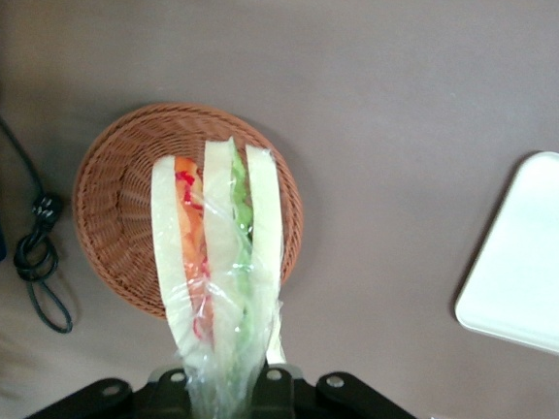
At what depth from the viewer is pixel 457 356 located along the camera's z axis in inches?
22.37

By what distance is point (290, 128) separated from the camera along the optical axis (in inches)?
19.16

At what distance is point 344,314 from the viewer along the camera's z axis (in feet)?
1.835

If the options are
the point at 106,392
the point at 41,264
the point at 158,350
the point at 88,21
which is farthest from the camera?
the point at 158,350

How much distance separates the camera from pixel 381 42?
1.482 feet

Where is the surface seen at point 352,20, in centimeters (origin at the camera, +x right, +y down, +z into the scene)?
(8.8, -22.7, 44.7)

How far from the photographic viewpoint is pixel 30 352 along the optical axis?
61.3 centimetres

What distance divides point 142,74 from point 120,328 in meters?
0.382

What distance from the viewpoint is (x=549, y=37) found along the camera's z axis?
0.440 m

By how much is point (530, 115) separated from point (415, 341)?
0.350 metres

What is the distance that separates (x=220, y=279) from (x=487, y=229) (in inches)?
19.16

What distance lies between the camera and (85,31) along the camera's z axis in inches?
18.40

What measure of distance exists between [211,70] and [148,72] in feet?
0.263

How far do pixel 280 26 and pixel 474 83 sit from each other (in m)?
0.248

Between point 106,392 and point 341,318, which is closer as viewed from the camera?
point 106,392

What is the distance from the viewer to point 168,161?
154 millimetres

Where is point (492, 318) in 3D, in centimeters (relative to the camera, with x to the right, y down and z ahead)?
(31.1, 15.9, 54.5)

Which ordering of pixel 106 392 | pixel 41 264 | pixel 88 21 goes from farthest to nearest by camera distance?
pixel 41 264, pixel 88 21, pixel 106 392

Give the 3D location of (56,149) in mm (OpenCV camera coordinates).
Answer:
(-305, -82, 513)

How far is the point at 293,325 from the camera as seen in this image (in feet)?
1.867

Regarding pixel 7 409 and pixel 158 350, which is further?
pixel 7 409

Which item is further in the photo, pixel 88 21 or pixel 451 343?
pixel 451 343

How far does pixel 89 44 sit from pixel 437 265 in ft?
1.795
